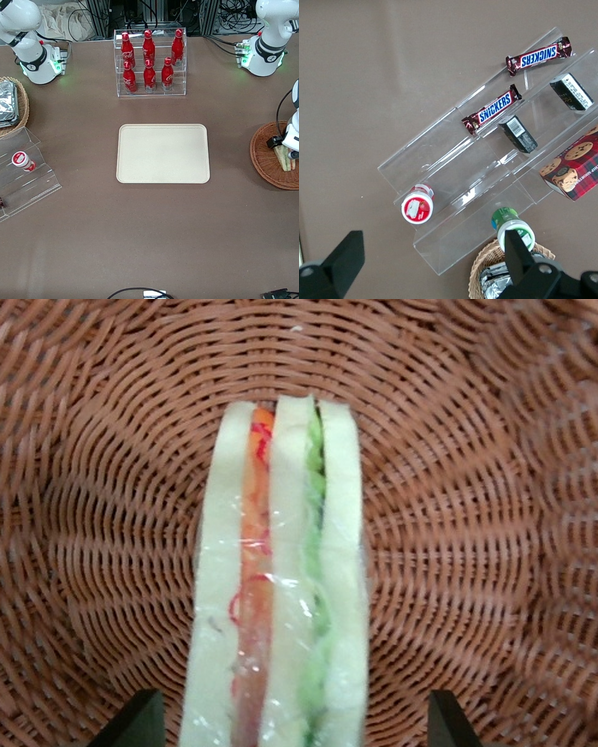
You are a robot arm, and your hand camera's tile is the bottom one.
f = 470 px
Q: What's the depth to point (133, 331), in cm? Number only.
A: 20.7
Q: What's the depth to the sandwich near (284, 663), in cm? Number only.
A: 12.6
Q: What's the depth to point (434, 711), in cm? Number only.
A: 13.1
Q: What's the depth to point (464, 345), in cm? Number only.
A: 17.6
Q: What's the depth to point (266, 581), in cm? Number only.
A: 13.1
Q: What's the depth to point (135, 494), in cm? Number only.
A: 21.4
